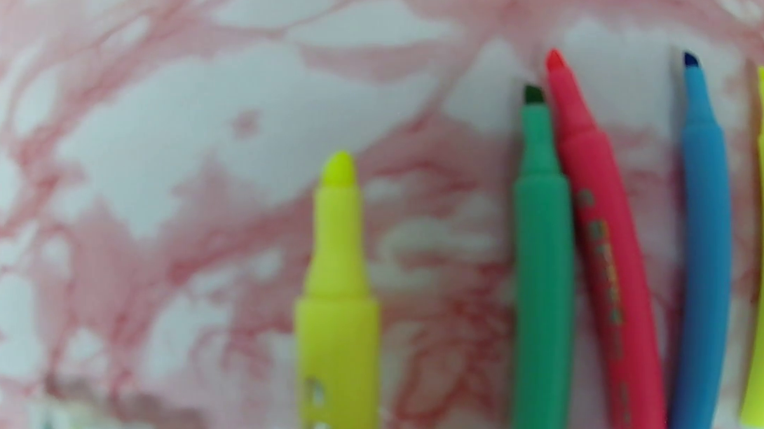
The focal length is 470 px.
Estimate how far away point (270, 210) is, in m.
0.130
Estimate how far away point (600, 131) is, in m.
0.103
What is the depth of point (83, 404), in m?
0.141
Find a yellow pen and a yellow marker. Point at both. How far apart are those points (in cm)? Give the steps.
Yellow pen: at (71, 417), depth ≈ 13.6 cm
Yellow marker: at (336, 312), depth ≈ 7.4 cm
Offset across the image ≈ 10.8 cm
Depth offset = 13.6 − 7.4 = 6.2 cm
Straight-line distance = √(offset across the image² + depth offset²) = √(10.8² + 6.2²) = 12.5 cm
